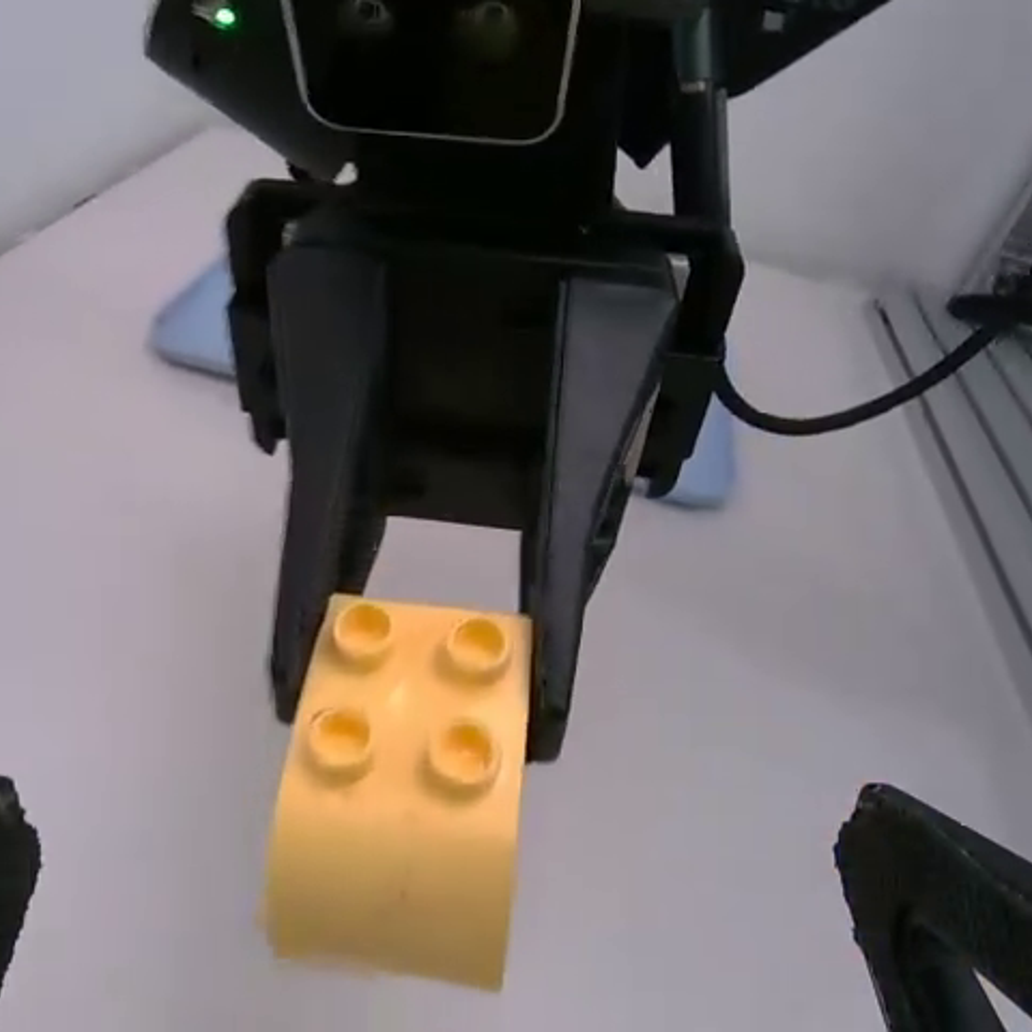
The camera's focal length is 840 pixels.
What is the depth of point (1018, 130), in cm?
70.8
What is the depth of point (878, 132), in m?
0.732
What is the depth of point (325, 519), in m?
0.124
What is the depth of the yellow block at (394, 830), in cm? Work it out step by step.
True size ≈ 4.7 cm
Opposite edges: (379, 969), (420, 604)
Size in pixels = √((420 - 379)² + (969 - 604)²) = 367 px
Depth = focal length · true size / size in pixels = 840 · 4.7 / 367 = 10.8 cm
